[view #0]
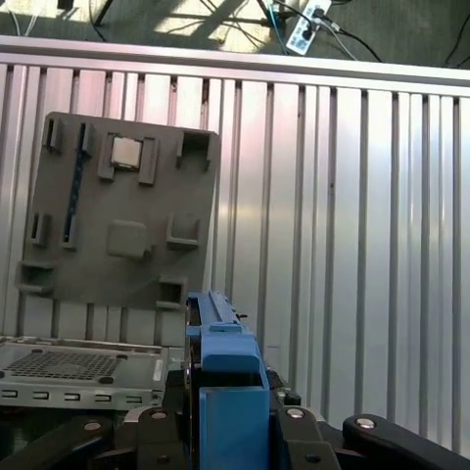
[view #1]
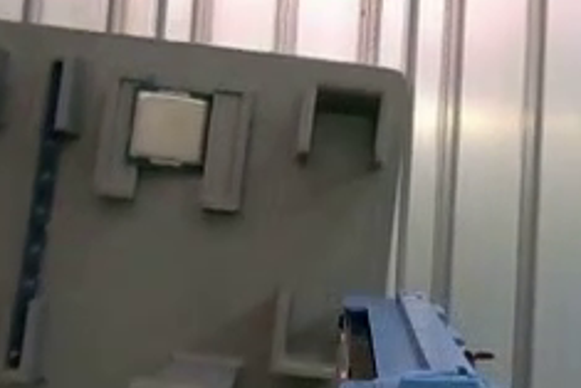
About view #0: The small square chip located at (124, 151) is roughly 3.1 centimetres across.
